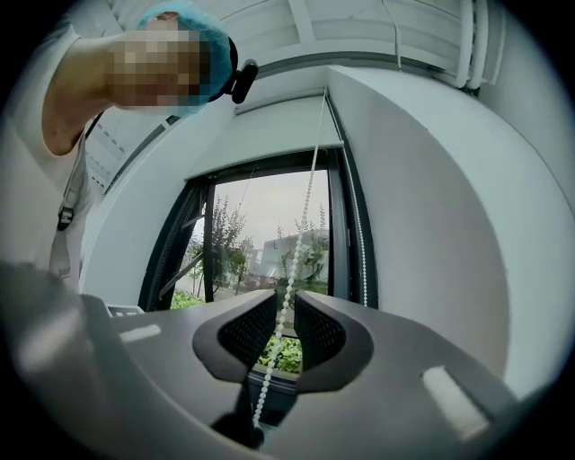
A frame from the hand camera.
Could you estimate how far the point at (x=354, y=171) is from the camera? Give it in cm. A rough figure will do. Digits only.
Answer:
35
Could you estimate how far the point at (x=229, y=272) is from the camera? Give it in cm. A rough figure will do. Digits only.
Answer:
62
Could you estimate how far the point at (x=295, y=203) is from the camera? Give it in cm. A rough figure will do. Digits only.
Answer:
58
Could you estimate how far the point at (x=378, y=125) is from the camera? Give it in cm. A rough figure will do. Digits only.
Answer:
17
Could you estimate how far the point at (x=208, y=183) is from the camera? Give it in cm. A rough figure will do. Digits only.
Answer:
69
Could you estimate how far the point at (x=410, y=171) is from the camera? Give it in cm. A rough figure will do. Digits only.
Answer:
11
